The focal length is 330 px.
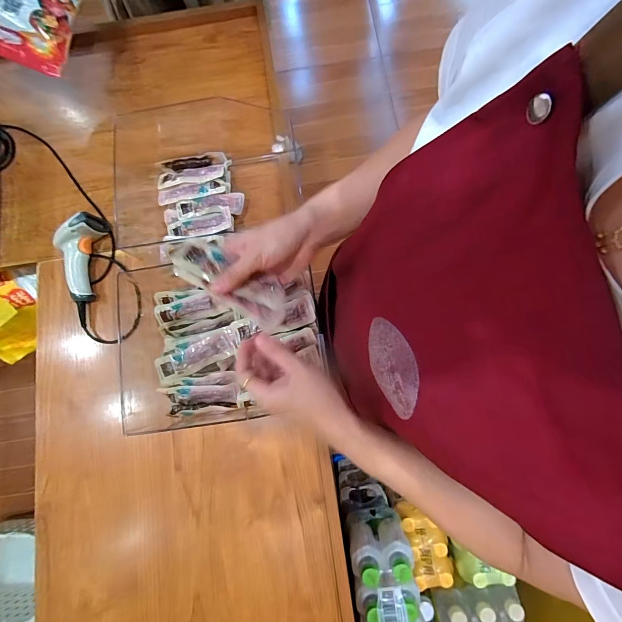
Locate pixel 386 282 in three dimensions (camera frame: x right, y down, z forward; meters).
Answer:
(0.053, -0.020, 0.233)

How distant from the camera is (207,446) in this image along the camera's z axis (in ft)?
1.799

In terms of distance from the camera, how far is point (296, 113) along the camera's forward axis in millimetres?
1446

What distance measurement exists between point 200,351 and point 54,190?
474 millimetres

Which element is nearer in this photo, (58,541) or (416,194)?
(416,194)

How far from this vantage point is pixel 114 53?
2.237ft

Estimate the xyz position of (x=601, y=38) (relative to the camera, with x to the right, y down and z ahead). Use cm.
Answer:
(12.0, -11.3, 13.6)

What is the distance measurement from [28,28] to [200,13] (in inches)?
12.35

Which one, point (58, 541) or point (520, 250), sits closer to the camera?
point (520, 250)

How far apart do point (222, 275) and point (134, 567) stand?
514mm

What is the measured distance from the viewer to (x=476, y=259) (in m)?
0.176

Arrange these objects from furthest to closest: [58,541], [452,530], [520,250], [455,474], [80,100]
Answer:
[80,100] > [58,541] > [452,530] > [455,474] > [520,250]

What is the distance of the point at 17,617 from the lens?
939 mm

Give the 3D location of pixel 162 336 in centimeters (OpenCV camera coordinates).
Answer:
(-23.4, 4.0, 51.9)

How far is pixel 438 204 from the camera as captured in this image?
19.6 centimetres

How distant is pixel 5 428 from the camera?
1.277 metres

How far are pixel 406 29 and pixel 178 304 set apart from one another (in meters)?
1.869

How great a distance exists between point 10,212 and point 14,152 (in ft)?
0.422

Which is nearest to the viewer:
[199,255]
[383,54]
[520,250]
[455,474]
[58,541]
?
[520,250]

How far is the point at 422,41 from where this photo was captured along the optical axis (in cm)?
160.1

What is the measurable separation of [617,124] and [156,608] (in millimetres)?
742

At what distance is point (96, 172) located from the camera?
25.24 inches

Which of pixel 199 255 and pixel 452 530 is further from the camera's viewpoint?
pixel 199 255
